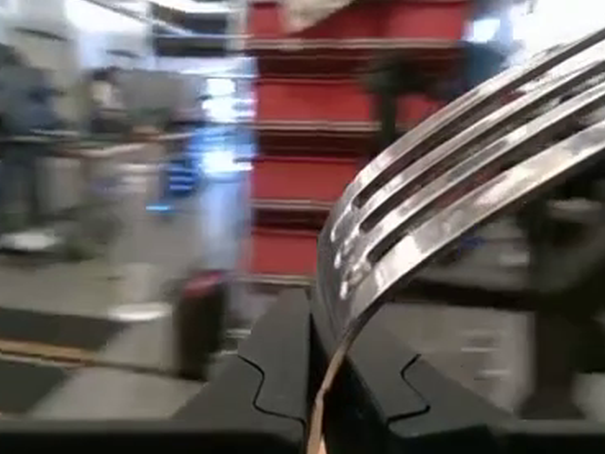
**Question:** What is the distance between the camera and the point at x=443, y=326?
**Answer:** 2.82 meters.

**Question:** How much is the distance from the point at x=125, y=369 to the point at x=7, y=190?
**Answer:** 2.12 meters.

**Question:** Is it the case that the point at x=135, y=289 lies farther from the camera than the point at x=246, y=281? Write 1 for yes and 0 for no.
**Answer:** 1

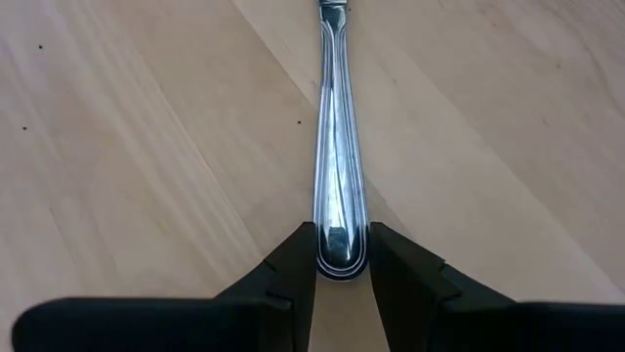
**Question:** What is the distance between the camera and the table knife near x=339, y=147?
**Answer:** 0.11 meters.

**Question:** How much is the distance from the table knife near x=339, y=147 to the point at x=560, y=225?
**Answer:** 0.08 meters.

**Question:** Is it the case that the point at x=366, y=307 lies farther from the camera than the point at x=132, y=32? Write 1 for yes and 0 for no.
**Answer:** 0

